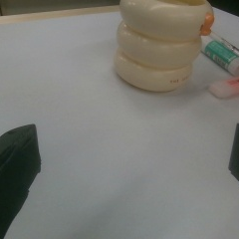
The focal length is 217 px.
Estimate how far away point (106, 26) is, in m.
0.407
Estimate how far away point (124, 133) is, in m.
0.212
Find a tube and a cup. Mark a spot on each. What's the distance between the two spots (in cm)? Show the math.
Tube: at (225, 55), depth ≈ 32.4 cm
Cup: at (158, 45), depth ≈ 22.3 cm
Offset in the image plane ≈ 12.4 cm
Depth offset = 32.4 − 22.3 = 10.1 cm
Straight-line distance = √(offset in the image plane² + depth offset²) = √(12.4² + 10.1²) = 16.0 cm
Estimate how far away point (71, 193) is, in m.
0.161
